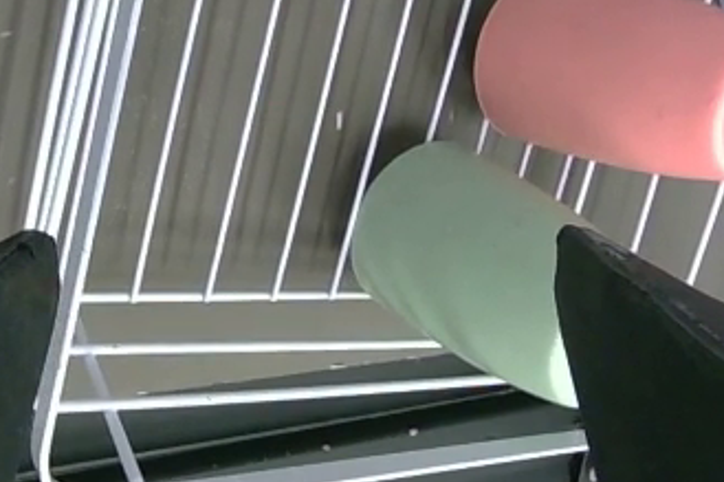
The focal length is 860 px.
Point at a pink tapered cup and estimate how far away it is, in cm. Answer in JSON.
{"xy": [601, 69], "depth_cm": 31.5}
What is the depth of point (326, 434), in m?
0.409
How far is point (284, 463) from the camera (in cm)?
39.7
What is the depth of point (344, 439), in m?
0.415
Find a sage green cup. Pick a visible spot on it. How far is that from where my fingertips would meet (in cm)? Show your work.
Where the fingertips would meet: pixel (302, 248), depth ≈ 14.9 cm
Sage green cup: pixel (454, 234), depth ≈ 31.6 cm
Forward = object depth - fingertip depth = 31.6 - 14.9 = 16.7 cm
Right of the fingertips ≈ 5.7 cm
Down from the fingertips ≈ 1.6 cm
Straight-line distance = √(forward² + right² + down²) = √(16.7² + 5.7² + 1.6²) = 17.7 cm
